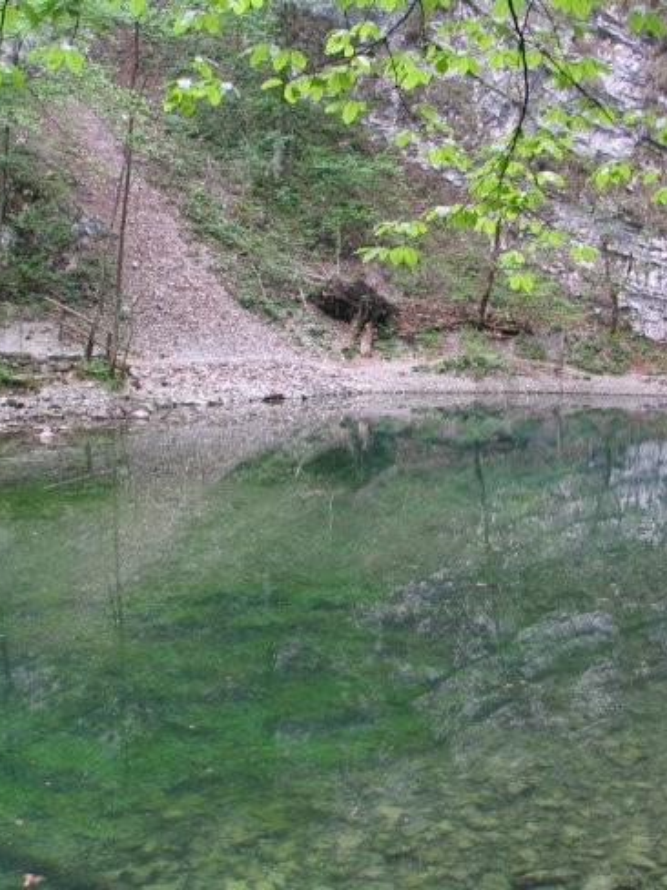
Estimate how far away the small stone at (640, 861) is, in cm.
424.2
